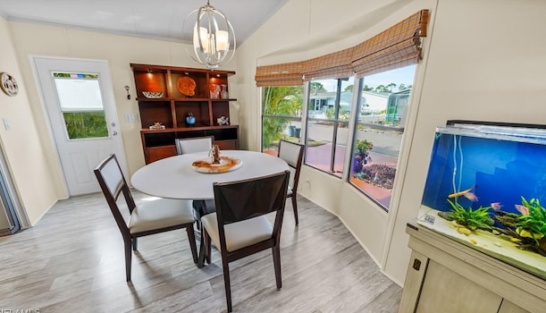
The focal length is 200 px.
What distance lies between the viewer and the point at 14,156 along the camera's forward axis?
2209 millimetres

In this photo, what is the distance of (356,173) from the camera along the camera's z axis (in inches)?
87.3

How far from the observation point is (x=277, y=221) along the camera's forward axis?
135 cm

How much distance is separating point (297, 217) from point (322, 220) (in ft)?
1.11

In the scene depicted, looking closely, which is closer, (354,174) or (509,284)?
(509,284)

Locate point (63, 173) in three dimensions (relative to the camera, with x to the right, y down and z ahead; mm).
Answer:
(-3099, 259, 2944)

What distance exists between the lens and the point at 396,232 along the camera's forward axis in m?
1.53

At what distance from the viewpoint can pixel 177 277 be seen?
158 cm

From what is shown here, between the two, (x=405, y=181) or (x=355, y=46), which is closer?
(x=405, y=181)

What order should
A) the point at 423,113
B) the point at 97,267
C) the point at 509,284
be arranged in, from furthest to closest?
1. the point at 97,267
2. the point at 423,113
3. the point at 509,284

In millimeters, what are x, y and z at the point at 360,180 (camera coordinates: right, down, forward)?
(948, 257, 2166)

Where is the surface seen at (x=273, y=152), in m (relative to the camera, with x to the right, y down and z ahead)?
(0.00, -0.07, 3.63)

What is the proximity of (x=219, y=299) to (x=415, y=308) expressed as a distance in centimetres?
121

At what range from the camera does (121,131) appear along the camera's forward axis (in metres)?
3.21

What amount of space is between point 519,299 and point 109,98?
435 centimetres

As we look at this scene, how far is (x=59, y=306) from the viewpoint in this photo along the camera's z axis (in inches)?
53.3

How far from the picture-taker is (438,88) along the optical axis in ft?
3.96

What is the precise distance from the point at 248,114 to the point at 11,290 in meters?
3.28

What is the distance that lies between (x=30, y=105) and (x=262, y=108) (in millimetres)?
3112

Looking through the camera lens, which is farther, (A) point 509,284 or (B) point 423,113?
(B) point 423,113

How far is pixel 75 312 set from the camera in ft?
4.32

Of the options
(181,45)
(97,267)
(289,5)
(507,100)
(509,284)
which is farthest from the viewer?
(181,45)

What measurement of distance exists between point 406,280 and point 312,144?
1994 mm
